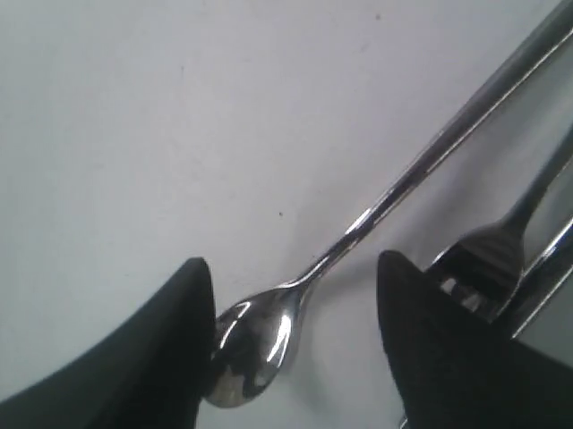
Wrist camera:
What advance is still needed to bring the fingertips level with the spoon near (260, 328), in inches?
about 0.9 in
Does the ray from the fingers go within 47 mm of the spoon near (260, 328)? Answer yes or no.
yes
